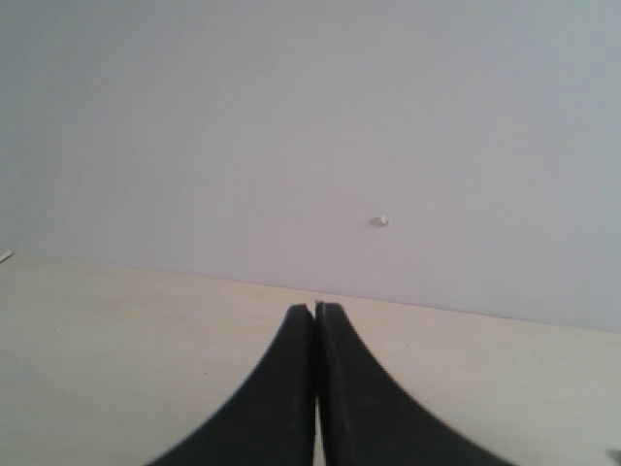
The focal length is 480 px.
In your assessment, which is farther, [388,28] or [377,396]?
[388,28]

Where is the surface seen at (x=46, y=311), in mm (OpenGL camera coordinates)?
(-312, -119, -574)

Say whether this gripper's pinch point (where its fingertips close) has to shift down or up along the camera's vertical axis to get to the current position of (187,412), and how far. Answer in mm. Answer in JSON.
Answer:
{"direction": "down", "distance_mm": 154}

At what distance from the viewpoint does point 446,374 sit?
22.53 inches

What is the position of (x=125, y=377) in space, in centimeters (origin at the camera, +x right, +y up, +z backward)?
(-18.3, -16.6, -48.2)

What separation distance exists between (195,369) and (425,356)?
282 mm

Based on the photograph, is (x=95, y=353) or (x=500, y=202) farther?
(x=500, y=202)

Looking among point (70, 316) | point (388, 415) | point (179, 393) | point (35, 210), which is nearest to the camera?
point (388, 415)

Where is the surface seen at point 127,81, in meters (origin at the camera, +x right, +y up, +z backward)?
(-0.226, 0.163, -0.602)

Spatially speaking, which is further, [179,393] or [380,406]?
[179,393]

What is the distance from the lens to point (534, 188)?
2.201 feet

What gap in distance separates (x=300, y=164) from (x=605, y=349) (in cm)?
51.6

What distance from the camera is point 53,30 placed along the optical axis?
577 mm

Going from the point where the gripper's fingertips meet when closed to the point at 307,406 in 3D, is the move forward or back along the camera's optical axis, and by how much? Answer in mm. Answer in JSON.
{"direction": "back", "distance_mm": 44}

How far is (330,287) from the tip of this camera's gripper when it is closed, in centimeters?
61.0

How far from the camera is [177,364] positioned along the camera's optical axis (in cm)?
51.1

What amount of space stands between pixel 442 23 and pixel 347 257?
0.34m

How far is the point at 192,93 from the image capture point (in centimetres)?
60.9

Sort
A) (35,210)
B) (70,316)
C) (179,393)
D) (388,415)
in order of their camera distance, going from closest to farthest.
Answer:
(388,415), (179,393), (70,316), (35,210)

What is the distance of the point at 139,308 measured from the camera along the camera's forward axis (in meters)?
0.61

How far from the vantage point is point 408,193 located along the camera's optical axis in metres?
0.67

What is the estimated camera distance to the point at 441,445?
0.202ft

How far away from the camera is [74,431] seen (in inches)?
15.94

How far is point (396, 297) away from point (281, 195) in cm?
24.1

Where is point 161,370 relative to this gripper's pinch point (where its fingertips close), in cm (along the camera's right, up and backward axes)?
(-15.4, -13.3, -37.9)

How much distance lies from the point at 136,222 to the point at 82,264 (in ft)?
0.37
